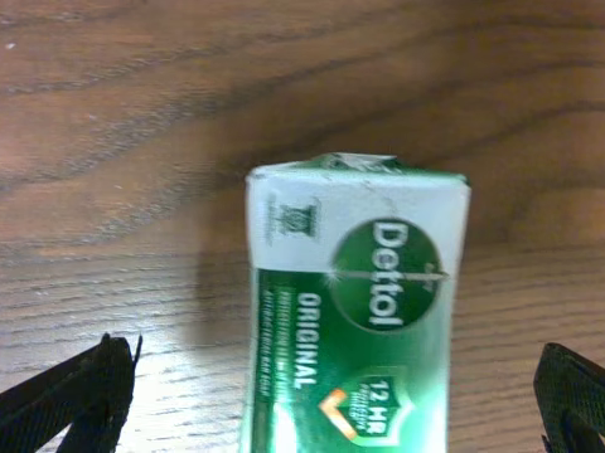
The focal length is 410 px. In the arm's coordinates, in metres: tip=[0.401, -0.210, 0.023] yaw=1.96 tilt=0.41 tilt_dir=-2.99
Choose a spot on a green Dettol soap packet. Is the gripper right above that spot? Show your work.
Green Dettol soap packet: pixel (356, 313)
Where the gripper would land: (331, 371)
Gap right in the image ≈ 0.006 m
Gap up in the image ≈ 0.014 m
Image right, in the arm's axes = (cos(yaw), sin(yaw)) = (cos(1.96), sin(1.96)) = (-0.379, 0.925)
Image up, in the arm's axes = (-sin(yaw), cos(yaw)) = (-0.925, -0.379)
Move = gap right · image right + gap up · image up = 0.006 · (-0.379, 0.925) + 0.014 · (-0.925, -0.379) = (-0.015, 0.000) m
Goal = tip + move = (0.401, -0.210) + (-0.015, 0.000) = (0.386, -0.210) m
Length of the move = √((-0.015)² + 0.000²) = 0.015 m
Lined up (within 0.02 m)? 0.015 < 0.02, so yes
